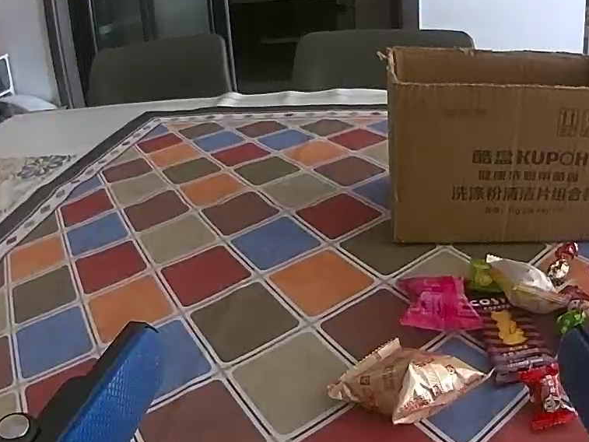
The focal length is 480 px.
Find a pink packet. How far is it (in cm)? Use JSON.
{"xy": [436, 303], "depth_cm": 32.4}
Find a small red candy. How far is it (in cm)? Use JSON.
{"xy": [547, 399], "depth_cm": 25.3}
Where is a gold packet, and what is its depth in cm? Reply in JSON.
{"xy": [405, 378], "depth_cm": 24.7}
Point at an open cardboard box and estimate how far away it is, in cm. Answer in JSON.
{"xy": [514, 151], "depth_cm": 38.1}
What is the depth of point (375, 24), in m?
1.760
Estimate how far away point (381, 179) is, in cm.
56.3
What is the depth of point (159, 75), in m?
1.036
